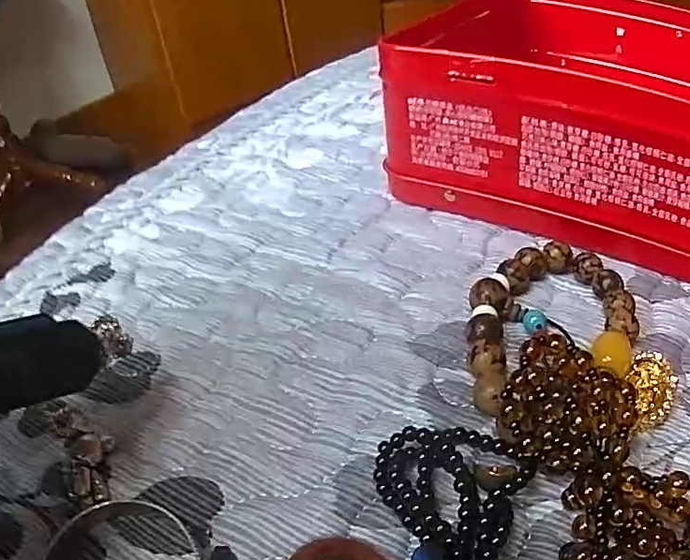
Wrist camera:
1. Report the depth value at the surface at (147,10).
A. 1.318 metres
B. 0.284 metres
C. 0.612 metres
A. 1.318 metres
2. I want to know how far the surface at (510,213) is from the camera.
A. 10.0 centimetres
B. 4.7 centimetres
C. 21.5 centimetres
C. 21.5 centimetres
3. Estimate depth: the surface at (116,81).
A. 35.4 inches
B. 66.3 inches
B. 66.3 inches
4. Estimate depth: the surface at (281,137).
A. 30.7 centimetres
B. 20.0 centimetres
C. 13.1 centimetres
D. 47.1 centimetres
A. 30.7 centimetres
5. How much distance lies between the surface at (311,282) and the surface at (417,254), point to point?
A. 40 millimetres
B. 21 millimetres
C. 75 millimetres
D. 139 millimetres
A. 40 millimetres
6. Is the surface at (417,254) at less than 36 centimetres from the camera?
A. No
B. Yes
B. Yes
